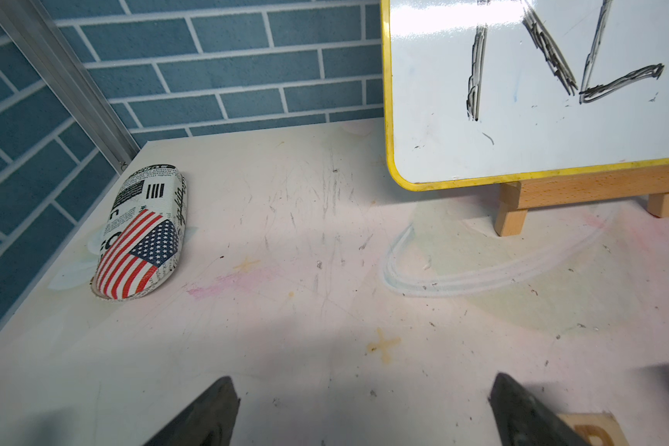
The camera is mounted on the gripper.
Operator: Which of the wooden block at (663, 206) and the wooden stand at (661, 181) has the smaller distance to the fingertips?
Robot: The wooden stand
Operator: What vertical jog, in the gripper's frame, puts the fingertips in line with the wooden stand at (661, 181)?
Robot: 3.0 cm up
